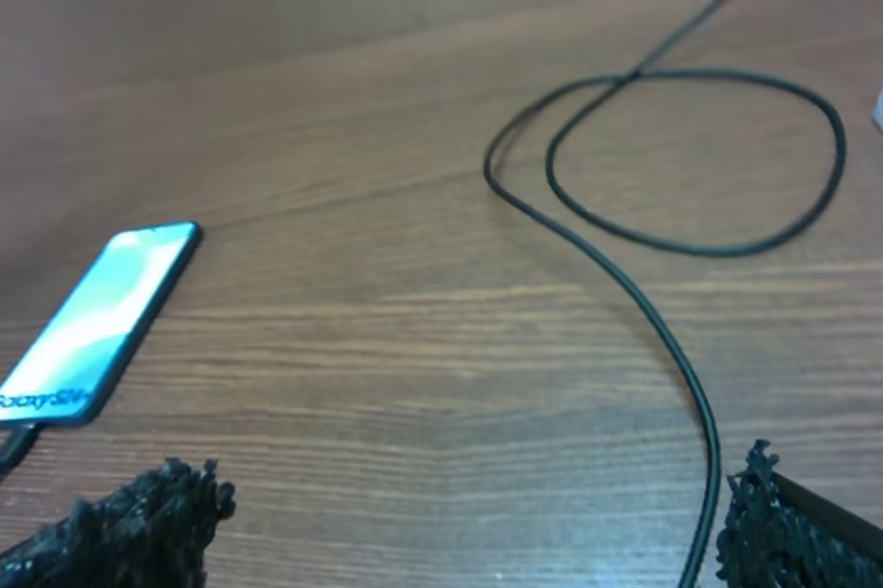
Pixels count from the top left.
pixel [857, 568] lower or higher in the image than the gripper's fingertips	lower
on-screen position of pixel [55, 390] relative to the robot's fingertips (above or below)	above
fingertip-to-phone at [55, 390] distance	319 millimetres
